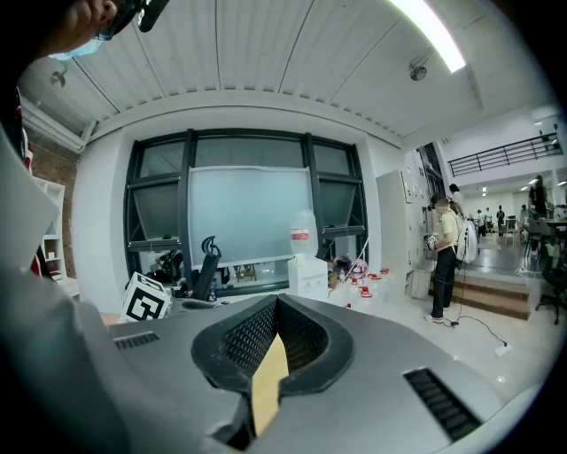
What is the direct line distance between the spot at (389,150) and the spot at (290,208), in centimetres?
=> Approx. 219 centimetres.
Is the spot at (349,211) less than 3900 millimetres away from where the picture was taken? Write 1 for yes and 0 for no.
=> 1
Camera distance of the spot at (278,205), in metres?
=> Approx. 1.69 metres.
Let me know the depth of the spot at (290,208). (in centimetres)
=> Approx. 173 centimetres.
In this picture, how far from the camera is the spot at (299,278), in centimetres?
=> Approx. 109 centimetres.
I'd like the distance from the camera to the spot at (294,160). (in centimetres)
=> Approx. 182 centimetres.
